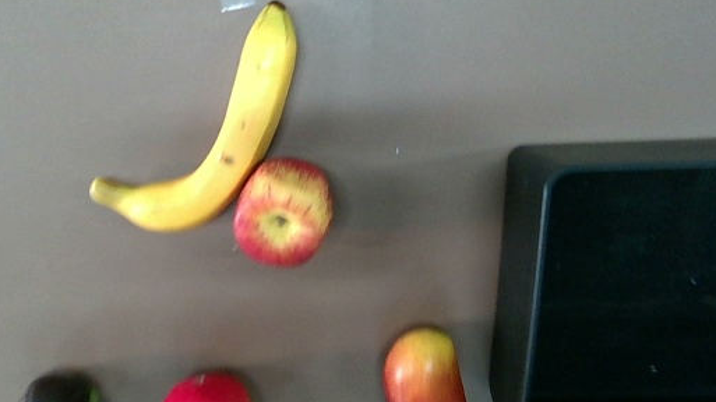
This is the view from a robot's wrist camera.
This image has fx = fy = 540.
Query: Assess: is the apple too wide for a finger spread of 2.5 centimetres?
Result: yep
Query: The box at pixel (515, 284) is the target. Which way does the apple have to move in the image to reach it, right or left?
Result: right
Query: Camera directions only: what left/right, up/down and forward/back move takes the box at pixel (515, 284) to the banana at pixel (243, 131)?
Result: 18.6 centimetres to the left, 10.3 centimetres up, 1.0 centimetres back
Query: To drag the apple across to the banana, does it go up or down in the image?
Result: up
